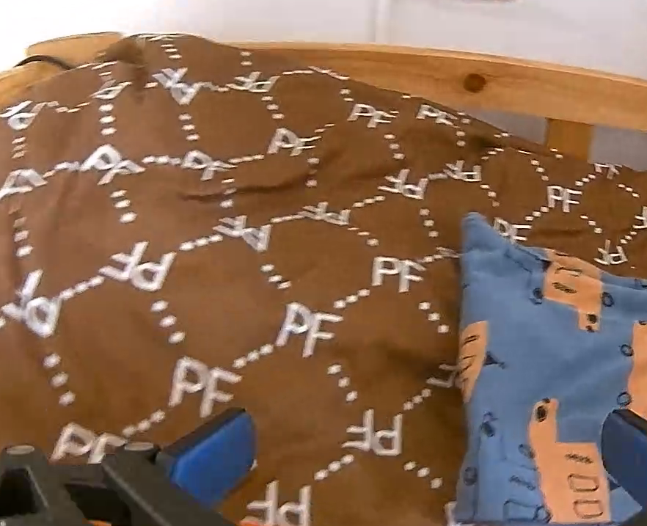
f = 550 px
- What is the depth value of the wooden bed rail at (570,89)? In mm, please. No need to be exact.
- 491 millimeters
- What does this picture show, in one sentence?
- It shows a gripper with blue pads in front of a brown patterned cloth and a blue and orange piece of fabric, with a wooden rail behind them.
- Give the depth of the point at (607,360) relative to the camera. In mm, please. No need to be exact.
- 288 millimeters
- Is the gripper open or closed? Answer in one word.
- Open
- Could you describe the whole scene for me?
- A brown cloth with white letters and dashed lines is spread out in front of a wooden rail and a pale wall. A piece of blue fabric with orange shapes and dark markings lies on the right. Black gripper fingers with blue pads show along the bottom edge.
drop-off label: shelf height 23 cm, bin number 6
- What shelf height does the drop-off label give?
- The label gives a shelf height of 23 cm.
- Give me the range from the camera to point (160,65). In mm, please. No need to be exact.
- 382 millimeters
